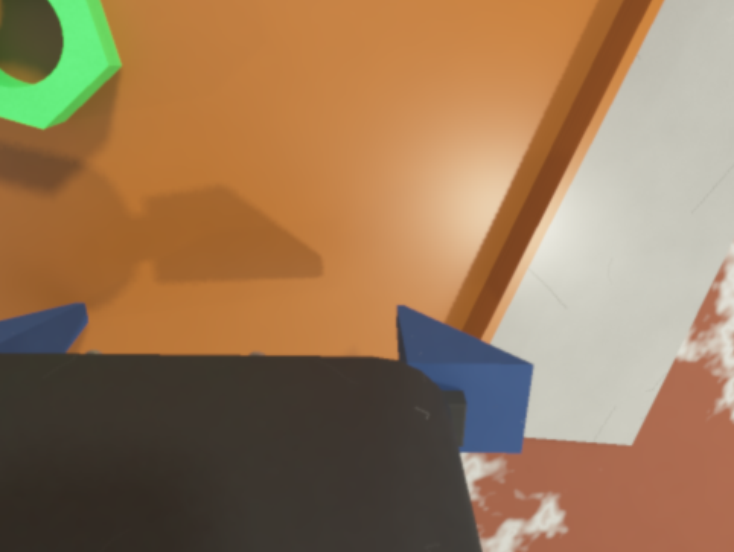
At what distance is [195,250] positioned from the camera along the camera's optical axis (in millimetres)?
167

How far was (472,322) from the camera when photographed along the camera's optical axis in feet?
0.658

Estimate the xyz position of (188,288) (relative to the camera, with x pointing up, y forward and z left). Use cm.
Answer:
(-0.4, 17.1, 5.9)

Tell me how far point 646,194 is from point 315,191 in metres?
0.134

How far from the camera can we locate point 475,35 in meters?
0.166

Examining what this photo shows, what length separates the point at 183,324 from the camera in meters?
0.175

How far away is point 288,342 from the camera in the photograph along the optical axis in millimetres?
188

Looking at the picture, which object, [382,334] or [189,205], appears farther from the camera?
[382,334]

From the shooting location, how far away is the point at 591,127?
173mm

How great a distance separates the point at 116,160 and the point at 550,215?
0.141 meters

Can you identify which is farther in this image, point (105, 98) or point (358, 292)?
point (358, 292)

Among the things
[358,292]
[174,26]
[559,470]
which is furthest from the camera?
[559,470]

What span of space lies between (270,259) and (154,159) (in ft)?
0.154

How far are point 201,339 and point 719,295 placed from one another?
0.229m

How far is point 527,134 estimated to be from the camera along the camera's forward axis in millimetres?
183

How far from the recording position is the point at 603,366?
9.36 inches

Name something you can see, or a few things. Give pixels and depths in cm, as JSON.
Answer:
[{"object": "tray", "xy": [294, 156], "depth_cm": 16.5}, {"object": "nut", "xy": [75, 66], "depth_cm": 12.3}]

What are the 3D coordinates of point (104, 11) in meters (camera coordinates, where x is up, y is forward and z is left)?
(0.070, 0.138, 0.070)
